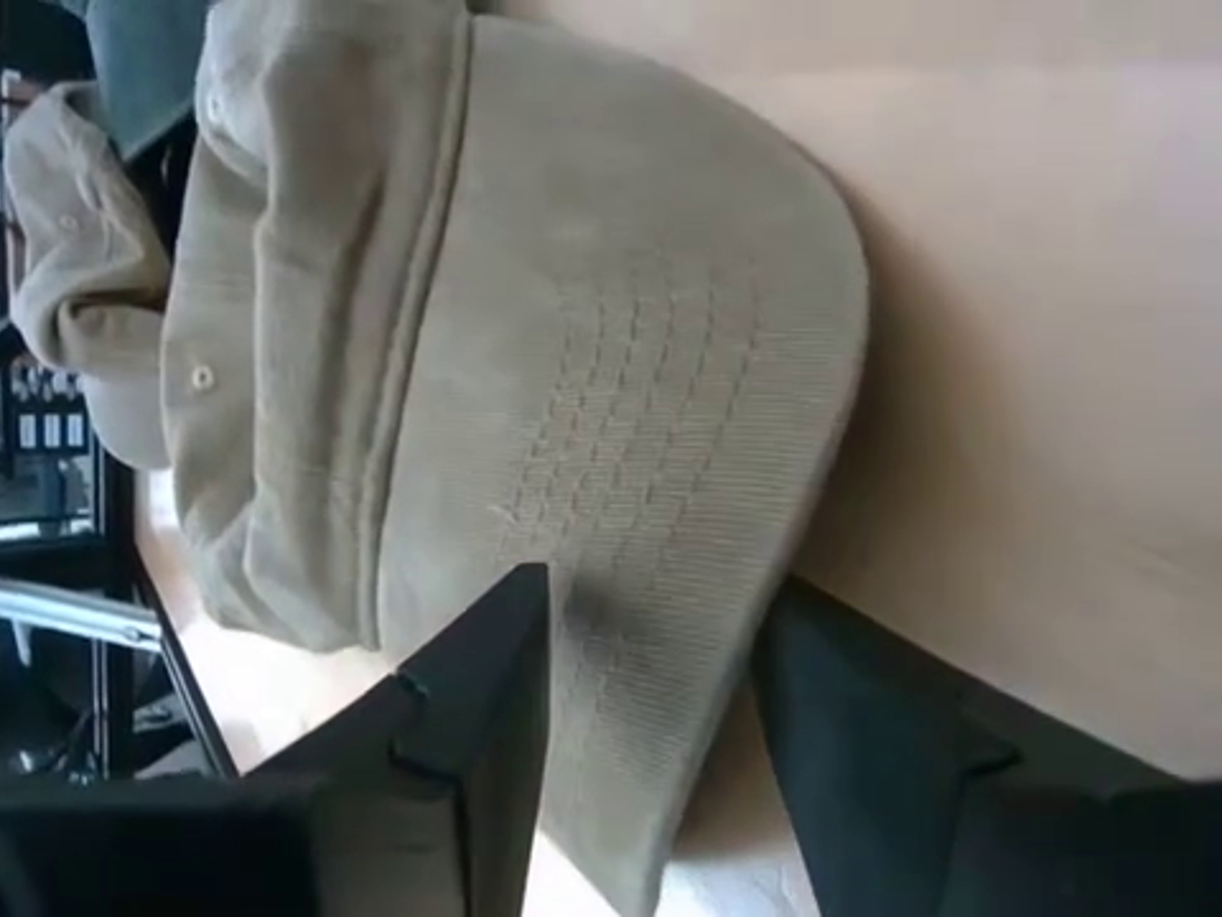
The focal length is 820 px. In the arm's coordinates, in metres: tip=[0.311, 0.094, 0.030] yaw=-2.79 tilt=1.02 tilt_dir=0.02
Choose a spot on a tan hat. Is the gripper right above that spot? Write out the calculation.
Tan hat: pixel (87, 306)
Spot straight below the gripper: (666, 594)
Gap right in the image ≈ -0.346 m
Gap up in the image ≈ 0.063 m
Image right, in the arm's axes = (cos(yaw), sin(yaw)) = (cos(-2.79), sin(-2.79)) = (-0.939, -0.344)
Image up, in the arm's axes = (-sin(yaw), cos(yaw)) = (0.344, -0.939)
Move = gap right * image right + gap up * image up = -0.346 * (-0.939, -0.344) + 0.063 * (0.344, -0.939) = (0.347, 0.060) m
Goal = tip + move = (0.311, 0.094) + (0.347, 0.060) = (0.658, 0.154) m
Length of the move = sqrt(0.347^2 + 0.060^2) = 0.352 m
Lined up (within 0.02 m)? 0.352 >= 0.02, so no
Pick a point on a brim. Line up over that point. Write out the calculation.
Brim: pixel (642, 332)
Spot straight below the gripper: (666, 594)
Gap right in the image ≈ -0.011 m
Gap up in the image ≈ 0.035 m
Image right, in the arm's axes = (cos(yaw), sin(yaw)) = (cos(-2.79), sin(-2.79)) = (-0.939, -0.344)
Image up, in the arm's axes = (-sin(yaw), cos(yaw)) = (0.344, -0.939)
Move = gap right * image right + gap up * image up = -0.011 * (-0.939, -0.344) + 0.035 * (0.344, -0.939) = (0.022, -0.029) m
Goal = tip + move = (0.311, 0.094) + (0.022, -0.029) = (0.333, 0.065) m
Length of the move = sqrt(0.022^2 + (-0.029)^2) = 0.036 m
Lined up already (within 0.02 m)? 0.036 >= 0.02, so no
